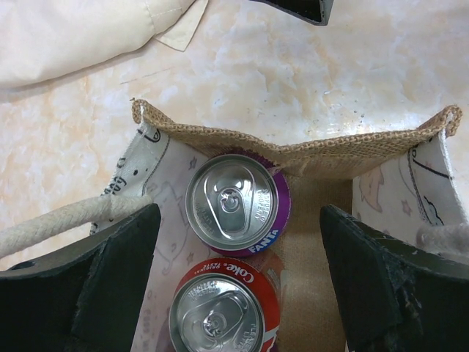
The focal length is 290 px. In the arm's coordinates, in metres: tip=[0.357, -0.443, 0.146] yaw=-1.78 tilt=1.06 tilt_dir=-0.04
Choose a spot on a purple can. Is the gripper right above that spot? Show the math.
Purple can: pixel (238, 204)
Spot straight below the gripper: (244, 213)
Gap right in the picture: about -0.003 m
Gap up in the picture: about 0.004 m
Picture right, in the arm's axes = (cos(yaw), sin(yaw)) = (cos(-1.78), sin(-1.78)) = (-0.208, -0.978)
Picture up, in the arm's axes = (-sin(yaw), cos(yaw)) = (0.978, -0.208)
Move = gap right * picture right + gap up * picture up = -0.003 * (-0.208, -0.978) + 0.004 * (0.978, -0.208) = (0.005, 0.002) m
Target = tip + move = (0.357, -0.443) + (0.005, 0.002) = (0.362, -0.441) m
Distance to move = sqrt(0.005^2 + 0.002^2) = 0.005 m
Lined up (within 0.02 m)? 0.005 < 0.02, so yes
